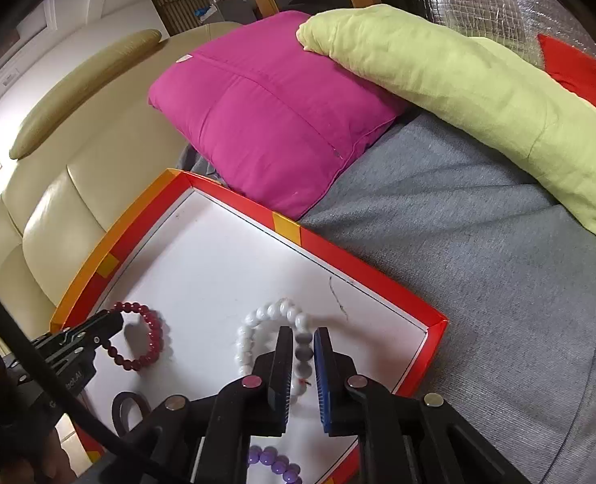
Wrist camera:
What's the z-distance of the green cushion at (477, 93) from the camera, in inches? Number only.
6.0
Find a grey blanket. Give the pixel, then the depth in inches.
(477, 259), 6.3 inches
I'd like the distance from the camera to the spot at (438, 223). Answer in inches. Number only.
7.5
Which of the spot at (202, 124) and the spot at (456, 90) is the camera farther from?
spot at (202, 124)
